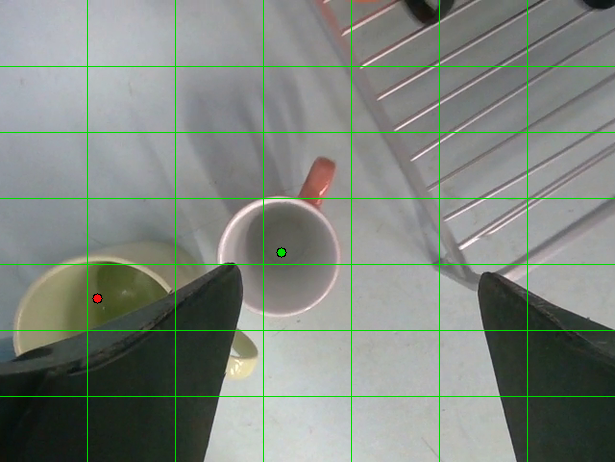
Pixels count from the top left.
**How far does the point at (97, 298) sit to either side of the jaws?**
It's 18.5 cm left.

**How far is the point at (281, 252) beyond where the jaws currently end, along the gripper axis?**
The point at (281, 252): 11.0 cm.

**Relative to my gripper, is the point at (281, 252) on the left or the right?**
The answer is left.

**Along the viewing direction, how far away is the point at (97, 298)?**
The camera is 28.9 cm from the point at (97, 298).

